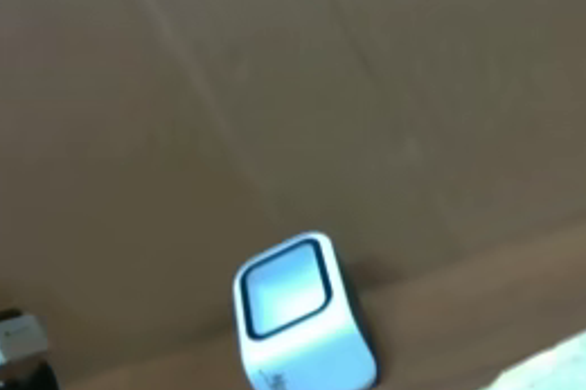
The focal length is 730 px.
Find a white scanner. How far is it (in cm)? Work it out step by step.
Pixel: (305, 325)
Endpoints: (239, 351), (353, 307)
Apparent size = sqrt((353 - 239)^2 + (351 - 307)^2) = 122 px
Real size ≈ 9.1 cm
Depth = focal length * real size / apparent size = 730 * 9.1 / 122 = 54.5 cm
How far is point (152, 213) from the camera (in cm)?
68.3
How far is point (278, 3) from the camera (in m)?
0.552
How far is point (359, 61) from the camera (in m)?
0.566
